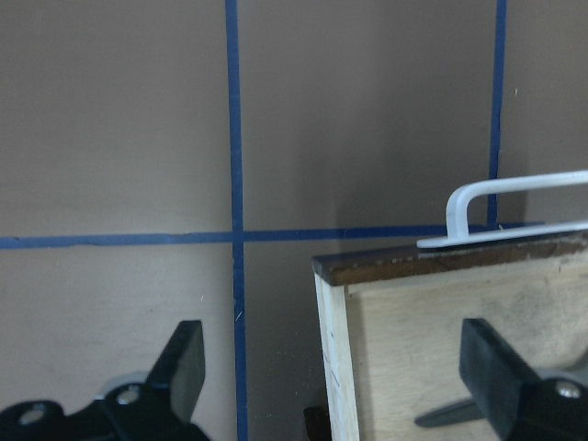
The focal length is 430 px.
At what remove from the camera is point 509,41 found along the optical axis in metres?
0.393

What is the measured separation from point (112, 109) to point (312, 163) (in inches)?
7.01

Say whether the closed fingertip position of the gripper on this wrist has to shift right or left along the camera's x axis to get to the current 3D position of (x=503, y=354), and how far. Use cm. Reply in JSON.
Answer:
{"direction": "right", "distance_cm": 4.3}

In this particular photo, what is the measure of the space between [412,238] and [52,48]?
0.353 meters

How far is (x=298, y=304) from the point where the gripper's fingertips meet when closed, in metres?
0.243

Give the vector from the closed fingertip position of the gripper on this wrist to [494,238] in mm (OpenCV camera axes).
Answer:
(95, -28, 78)

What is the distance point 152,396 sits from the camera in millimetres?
100

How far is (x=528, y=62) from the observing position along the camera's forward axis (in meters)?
0.396

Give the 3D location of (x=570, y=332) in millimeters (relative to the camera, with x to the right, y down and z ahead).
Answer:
(187, 79, 299)

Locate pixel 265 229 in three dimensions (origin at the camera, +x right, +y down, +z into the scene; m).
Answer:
(-0.032, 0.009, 0.389)

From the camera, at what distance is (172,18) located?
36.3cm

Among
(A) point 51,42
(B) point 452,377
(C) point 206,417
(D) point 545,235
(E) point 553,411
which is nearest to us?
(E) point 553,411

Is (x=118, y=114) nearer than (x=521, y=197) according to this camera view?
Yes

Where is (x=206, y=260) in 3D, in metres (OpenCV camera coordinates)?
(-0.086, 0.037, 0.386)

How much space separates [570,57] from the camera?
15.74 inches

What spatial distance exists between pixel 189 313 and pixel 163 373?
290 mm

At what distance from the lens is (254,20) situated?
36.9 centimetres

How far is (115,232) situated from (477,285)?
297 mm

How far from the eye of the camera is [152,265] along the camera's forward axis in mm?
383

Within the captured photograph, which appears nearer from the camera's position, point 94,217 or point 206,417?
point 94,217

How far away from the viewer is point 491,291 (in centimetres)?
29.4

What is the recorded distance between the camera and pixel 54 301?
37.7 cm

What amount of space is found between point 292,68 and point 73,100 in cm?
18.9

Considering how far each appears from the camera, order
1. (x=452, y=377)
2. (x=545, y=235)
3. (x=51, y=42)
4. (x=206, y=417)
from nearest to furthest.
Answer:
(x=545, y=235) → (x=452, y=377) → (x=51, y=42) → (x=206, y=417)

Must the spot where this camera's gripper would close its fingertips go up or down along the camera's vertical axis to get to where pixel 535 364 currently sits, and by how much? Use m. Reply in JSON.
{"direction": "down", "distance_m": 0.061}

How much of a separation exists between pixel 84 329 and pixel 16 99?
0.673ft

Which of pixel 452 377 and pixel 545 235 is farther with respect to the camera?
pixel 452 377
